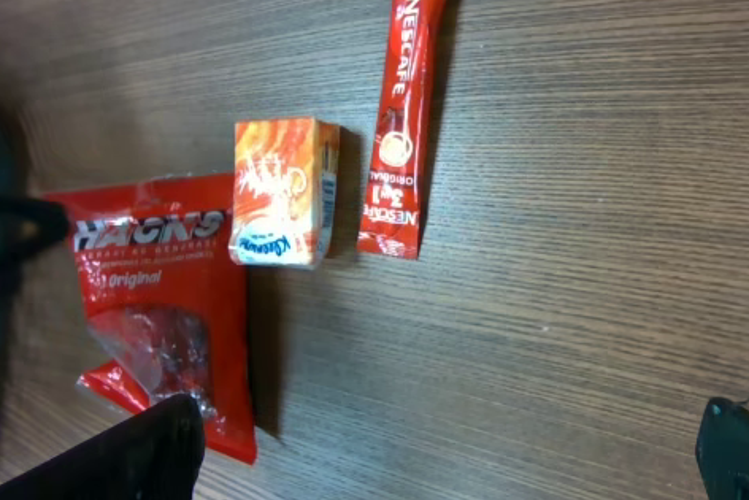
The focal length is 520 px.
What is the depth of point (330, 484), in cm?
27.9
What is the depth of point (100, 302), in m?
0.279
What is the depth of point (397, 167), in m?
0.248
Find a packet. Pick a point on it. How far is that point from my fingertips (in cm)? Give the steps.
Where the fingertips would meet: pixel (449, 421), depth ≈ 9.5 cm
Packet: pixel (161, 278), depth ≈ 27.7 cm
Forward = object depth - fingertip depth = 27.7 - 9.5 = 18.2 cm
Right of the fingertips ≈ -15.7 cm
Down from the fingertips ≈ -1.0 cm
Straight-line distance = √(forward² + right² + down²) = √(18.2² + (-15.7)² + (-1.0)²) = 24.1 cm
